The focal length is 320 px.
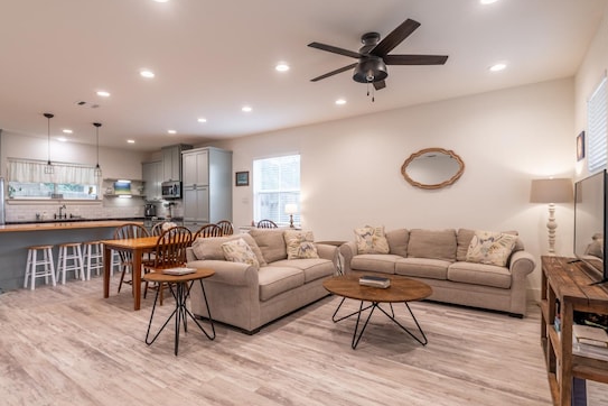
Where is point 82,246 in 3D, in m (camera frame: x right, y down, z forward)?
(-3.72, 0.72, 5.22)

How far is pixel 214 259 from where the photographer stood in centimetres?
333

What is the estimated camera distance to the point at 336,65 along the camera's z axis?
3526mm

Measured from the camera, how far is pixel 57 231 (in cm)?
497

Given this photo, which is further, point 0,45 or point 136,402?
point 0,45

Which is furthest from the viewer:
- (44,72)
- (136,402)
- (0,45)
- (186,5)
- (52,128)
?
(52,128)

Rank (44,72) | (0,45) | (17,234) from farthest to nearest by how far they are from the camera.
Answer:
(17,234), (44,72), (0,45)

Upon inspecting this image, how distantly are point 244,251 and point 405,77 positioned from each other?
8.99 feet

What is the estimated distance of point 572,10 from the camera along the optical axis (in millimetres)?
2703

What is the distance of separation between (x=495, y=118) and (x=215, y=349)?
4422mm

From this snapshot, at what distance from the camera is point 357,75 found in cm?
295

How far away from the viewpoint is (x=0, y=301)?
154 inches

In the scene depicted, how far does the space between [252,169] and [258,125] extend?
3.64 ft

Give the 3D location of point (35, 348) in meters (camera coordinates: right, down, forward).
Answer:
(-2.29, 1.24, 2.60)

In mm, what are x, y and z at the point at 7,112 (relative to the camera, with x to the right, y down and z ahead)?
(-4642, -1406, 4878)

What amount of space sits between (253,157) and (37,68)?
3.84m

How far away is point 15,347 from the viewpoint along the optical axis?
2.61 metres

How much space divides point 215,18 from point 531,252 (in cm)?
448

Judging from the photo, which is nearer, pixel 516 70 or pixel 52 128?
pixel 516 70

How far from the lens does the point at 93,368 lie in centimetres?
229

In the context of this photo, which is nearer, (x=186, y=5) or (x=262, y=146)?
(x=186, y=5)

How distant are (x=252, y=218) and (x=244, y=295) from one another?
3.93 meters

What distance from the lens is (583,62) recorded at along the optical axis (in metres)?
3.59
